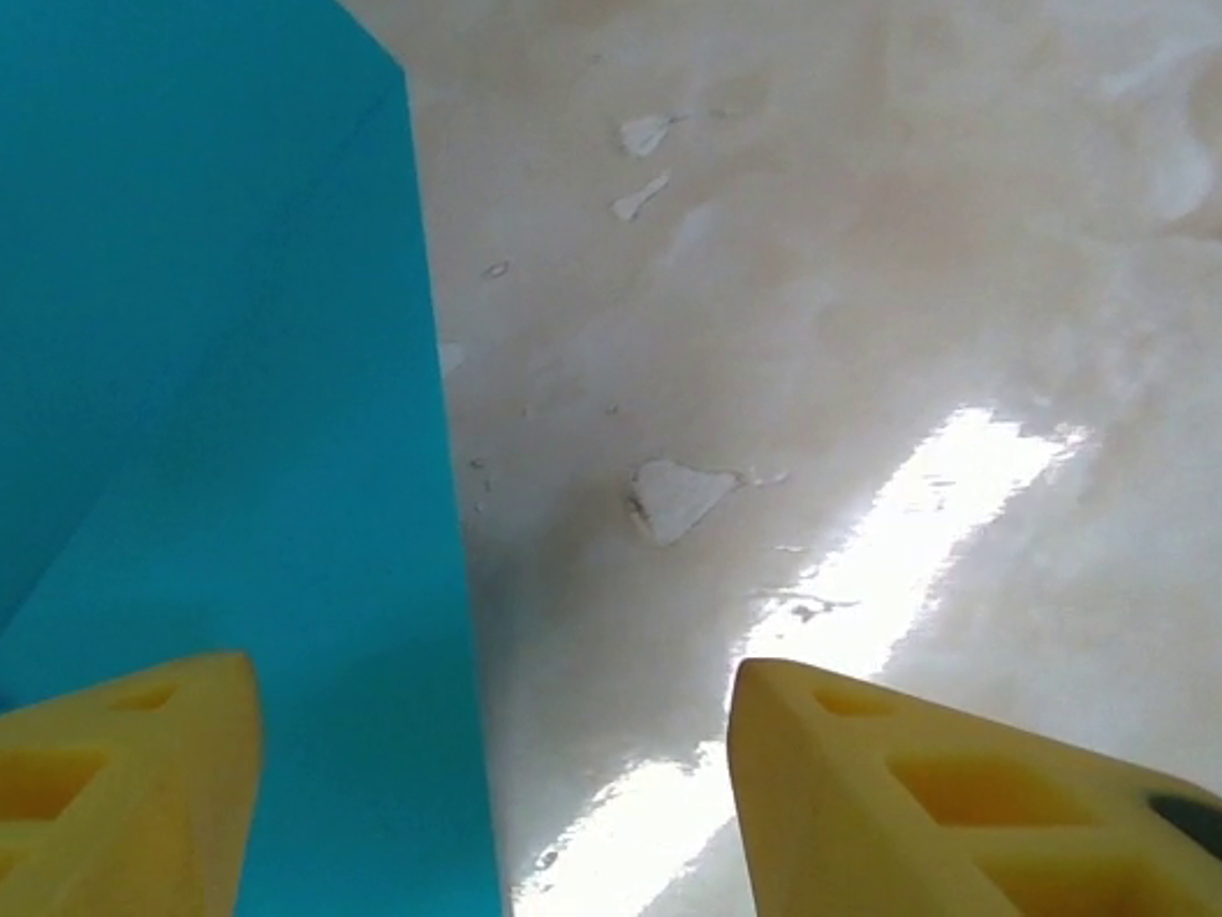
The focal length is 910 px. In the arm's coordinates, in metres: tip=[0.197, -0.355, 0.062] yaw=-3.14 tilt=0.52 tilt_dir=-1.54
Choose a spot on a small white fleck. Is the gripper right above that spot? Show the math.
Small white fleck: at (628, 204)
Spot straight below the gripper: (498, 610)
Gap right in the image: about 0.019 m
Gap up in the image: about 0.063 m
Image right, in the arm's axes = (cos(yaw), sin(yaw)) = (cos(-3.14), sin(-3.14)) = (-1.000, -0.002)
Image up, in the arm's axes = (-sin(yaw), cos(yaw)) = (0.002, -1.000)
Move = gap right * image right + gap up * image up = 0.019 * (-1.000, -0.002) + 0.063 * (0.002, -1.000) = (-0.019, -0.063) m
Target = tip + move = (0.197, -0.355) + (-0.019, -0.063) = (0.178, -0.418) m
Length of the move = sqrt((-0.019)^2 + (-0.063)^2) = 0.066 m
Lined up (within 0.02 m)? 0.066 >= 0.02, so no
